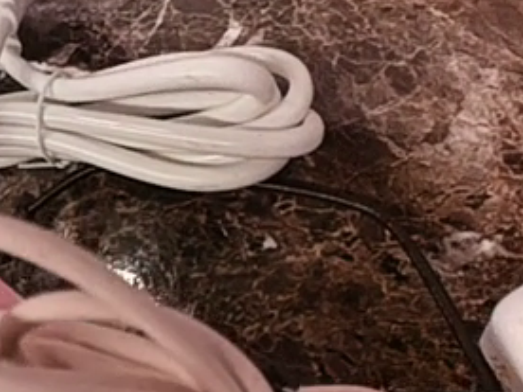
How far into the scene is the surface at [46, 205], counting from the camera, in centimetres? 20.8cm
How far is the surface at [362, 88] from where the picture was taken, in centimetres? 19.1cm
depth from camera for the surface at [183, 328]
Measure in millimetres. 71mm
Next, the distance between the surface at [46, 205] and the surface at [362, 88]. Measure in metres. 0.109m
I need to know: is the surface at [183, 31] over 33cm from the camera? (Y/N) N
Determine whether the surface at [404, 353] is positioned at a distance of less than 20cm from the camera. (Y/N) Y
